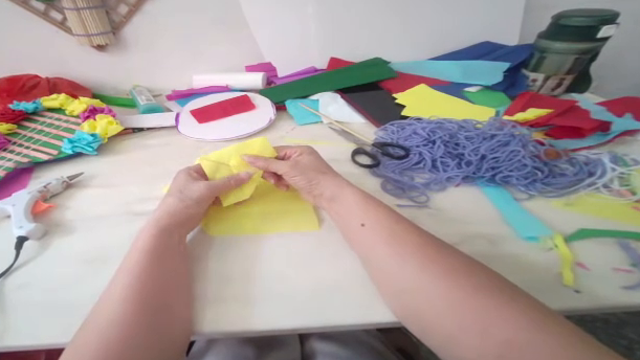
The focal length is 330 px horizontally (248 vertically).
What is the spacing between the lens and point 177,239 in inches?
11.49

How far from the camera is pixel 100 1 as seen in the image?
0.521 meters

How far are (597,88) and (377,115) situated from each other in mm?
836

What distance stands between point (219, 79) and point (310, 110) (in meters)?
0.234

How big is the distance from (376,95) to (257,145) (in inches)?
13.73

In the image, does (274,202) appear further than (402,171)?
No

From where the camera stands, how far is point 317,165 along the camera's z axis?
13.90 inches

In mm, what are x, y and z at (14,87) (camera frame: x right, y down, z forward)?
(-610, -246, 512)

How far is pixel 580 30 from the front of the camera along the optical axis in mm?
558

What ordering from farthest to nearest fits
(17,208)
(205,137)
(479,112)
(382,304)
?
1. (479,112)
2. (205,137)
3. (17,208)
4. (382,304)

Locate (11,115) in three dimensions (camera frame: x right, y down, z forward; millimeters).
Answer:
(-533, -147, 448)

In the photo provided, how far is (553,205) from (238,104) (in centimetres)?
47.1

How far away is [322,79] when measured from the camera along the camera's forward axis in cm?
64.4

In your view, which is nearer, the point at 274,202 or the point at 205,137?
the point at 274,202

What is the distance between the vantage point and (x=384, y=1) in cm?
63.8

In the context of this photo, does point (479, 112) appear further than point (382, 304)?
Yes

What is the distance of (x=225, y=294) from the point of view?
29.9cm

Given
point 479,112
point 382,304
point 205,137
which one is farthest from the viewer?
point 479,112

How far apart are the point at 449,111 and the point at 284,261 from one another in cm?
42.4

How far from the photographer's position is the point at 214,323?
276 millimetres

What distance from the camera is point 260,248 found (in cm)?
34.3

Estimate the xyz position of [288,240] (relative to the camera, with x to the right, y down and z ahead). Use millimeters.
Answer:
(-36, 84, 356)

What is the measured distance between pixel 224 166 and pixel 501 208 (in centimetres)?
30.1
